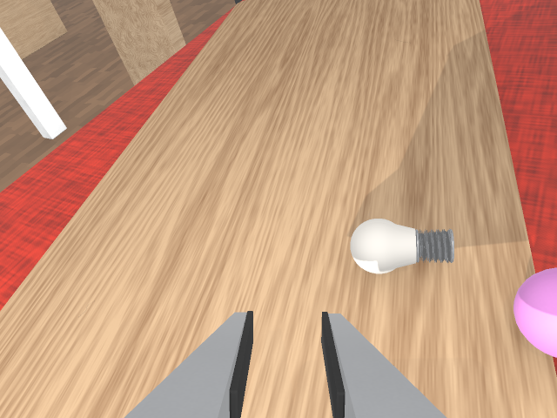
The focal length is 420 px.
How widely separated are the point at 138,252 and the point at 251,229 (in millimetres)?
61

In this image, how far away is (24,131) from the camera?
6.726ft

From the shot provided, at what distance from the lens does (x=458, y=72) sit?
27.8cm

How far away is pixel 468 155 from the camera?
0.722ft

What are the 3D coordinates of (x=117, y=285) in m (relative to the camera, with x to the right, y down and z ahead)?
(-0.079, 0.038, 0.208)

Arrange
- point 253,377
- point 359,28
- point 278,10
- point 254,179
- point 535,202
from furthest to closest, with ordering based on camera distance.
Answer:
point 278,10, point 359,28, point 254,179, point 535,202, point 253,377

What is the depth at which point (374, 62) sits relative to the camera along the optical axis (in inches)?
12.27

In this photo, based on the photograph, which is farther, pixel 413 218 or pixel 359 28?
pixel 359 28

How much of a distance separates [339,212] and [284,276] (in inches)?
1.79

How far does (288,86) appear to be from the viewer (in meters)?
0.313

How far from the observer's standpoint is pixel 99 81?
2.303 m

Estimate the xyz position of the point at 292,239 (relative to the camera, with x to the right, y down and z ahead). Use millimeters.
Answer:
(7, 15, 205)

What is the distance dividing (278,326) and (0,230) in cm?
20.1

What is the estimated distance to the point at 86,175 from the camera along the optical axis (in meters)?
0.289

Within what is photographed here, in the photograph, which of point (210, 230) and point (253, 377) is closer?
point (253, 377)

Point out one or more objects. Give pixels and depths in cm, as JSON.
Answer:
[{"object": "bulb", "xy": [398, 246], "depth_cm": 16.5}]

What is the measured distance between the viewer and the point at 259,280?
191mm

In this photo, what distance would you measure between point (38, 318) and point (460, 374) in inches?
7.38
